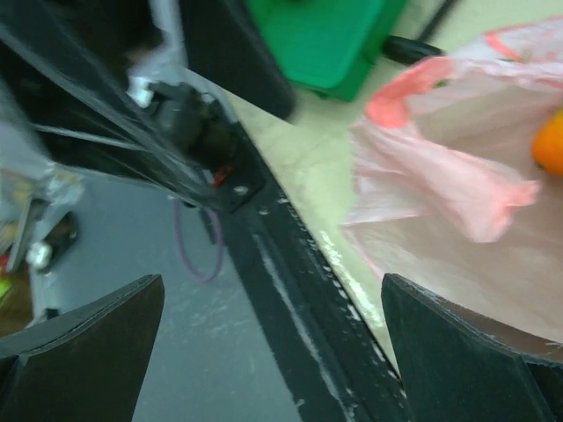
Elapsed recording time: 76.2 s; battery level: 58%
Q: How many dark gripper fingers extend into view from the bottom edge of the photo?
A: Two dark gripper fingers extend into view from the bottom edge.
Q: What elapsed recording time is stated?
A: 76.2 s
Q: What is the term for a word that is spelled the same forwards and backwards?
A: Such a word is called a palindrome.
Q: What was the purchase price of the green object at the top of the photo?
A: The purchase price of the green object cannot be determined from the photo.
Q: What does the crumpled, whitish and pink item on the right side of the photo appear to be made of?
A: It appears to be made of thin, flexible plastic.
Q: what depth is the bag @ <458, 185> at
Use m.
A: Somewhere near 0.231 m.
